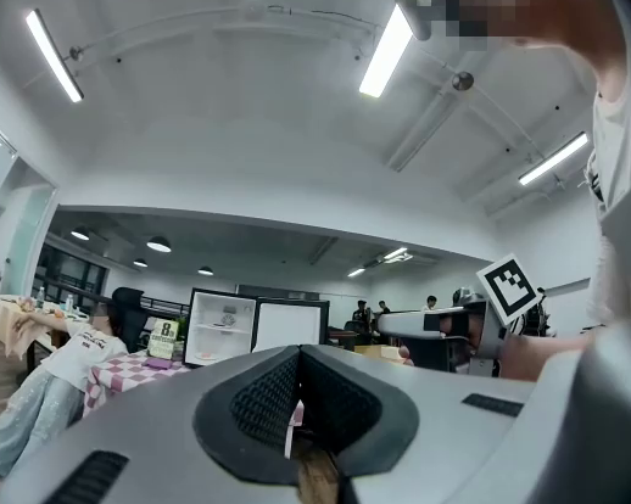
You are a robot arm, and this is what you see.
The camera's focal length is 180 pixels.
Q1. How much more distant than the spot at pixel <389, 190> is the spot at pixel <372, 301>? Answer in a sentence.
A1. It's 2.38 m deeper.

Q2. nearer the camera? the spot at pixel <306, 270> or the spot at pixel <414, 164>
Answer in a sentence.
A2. The closer one is the spot at pixel <414, 164>.

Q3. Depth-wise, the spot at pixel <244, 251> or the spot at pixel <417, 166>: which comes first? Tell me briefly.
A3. The spot at pixel <417, 166>.

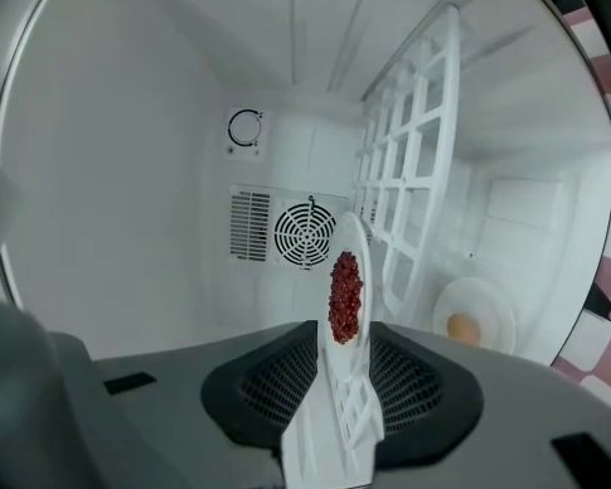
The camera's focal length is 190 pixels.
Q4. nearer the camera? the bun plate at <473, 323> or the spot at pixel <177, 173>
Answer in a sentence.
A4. The closer one is the spot at pixel <177, 173>.

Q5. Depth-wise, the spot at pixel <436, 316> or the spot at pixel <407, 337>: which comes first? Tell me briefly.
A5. The spot at pixel <407, 337>.

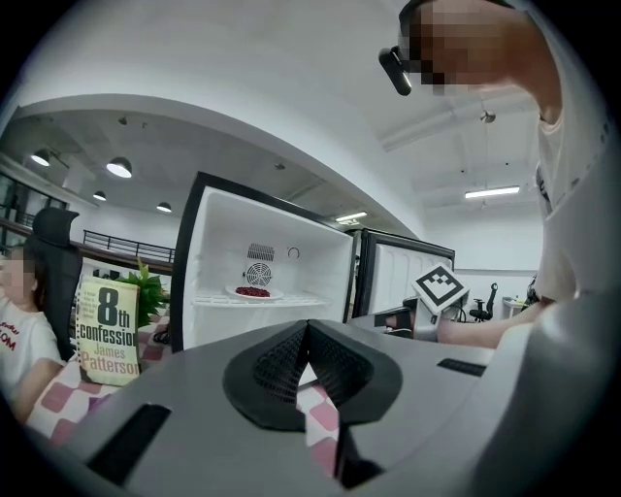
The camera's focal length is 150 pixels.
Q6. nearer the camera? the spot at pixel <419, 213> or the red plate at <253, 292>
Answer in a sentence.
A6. The closer one is the red plate at <253, 292>.

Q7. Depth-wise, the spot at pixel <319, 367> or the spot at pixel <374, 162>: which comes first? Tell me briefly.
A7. The spot at pixel <319, 367>.

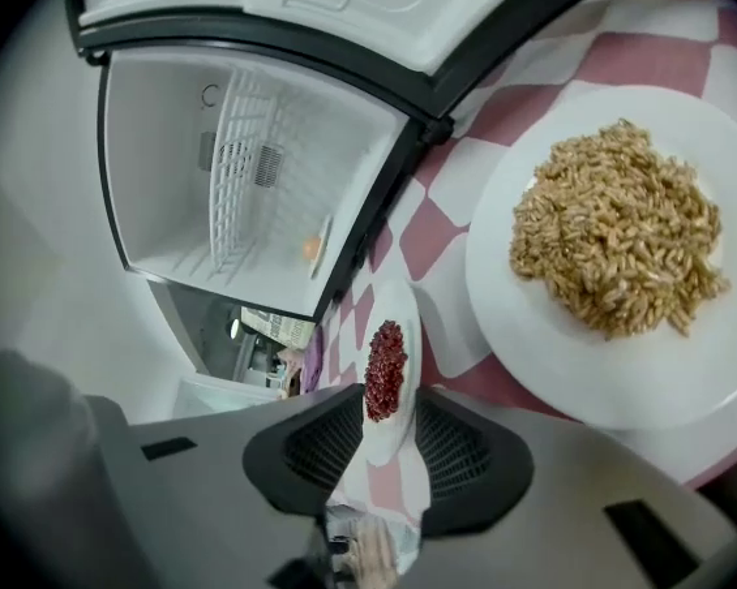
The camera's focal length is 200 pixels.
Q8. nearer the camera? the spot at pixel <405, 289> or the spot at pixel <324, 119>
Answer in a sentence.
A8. The closer one is the spot at pixel <405, 289>.

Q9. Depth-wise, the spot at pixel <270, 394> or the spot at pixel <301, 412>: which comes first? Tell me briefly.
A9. The spot at pixel <301, 412>.

